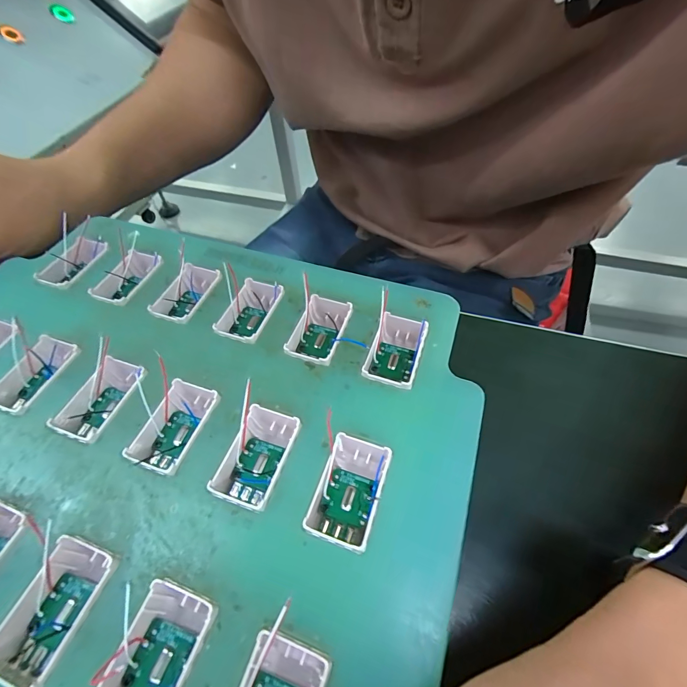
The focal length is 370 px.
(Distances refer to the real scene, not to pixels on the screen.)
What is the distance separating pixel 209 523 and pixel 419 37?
241mm

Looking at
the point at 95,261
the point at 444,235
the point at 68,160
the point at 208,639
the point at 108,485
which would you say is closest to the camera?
the point at 208,639

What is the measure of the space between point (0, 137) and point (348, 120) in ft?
1.188

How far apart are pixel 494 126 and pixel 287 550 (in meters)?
0.281

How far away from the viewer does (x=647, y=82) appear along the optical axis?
162 mm

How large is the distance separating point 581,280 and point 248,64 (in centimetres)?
45.1

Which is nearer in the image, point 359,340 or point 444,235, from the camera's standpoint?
point 359,340

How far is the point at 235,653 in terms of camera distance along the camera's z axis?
0.091 meters

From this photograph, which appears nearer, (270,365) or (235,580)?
(235,580)

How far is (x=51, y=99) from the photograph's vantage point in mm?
406

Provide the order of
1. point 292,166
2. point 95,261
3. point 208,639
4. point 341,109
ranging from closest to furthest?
point 208,639
point 95,261
point 341,109
point 292,166

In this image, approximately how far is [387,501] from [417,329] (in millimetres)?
72

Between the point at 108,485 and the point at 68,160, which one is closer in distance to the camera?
the point at 108,485

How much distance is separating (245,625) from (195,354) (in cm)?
9.3

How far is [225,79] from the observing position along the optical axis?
30.0 cm

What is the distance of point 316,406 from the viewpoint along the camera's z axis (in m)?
0.130

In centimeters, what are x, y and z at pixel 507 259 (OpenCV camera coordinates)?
(14.1, -7.2, 31.7)

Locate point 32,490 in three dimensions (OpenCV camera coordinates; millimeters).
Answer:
(-97, 46, 115)

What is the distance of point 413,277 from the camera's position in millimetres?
372

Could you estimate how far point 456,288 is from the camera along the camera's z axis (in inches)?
14.64

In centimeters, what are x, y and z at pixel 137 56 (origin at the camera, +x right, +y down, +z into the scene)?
(-27.3, -38.1, 48.8)

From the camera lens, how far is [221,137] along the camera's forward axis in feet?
1.004

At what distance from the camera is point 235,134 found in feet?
1.045
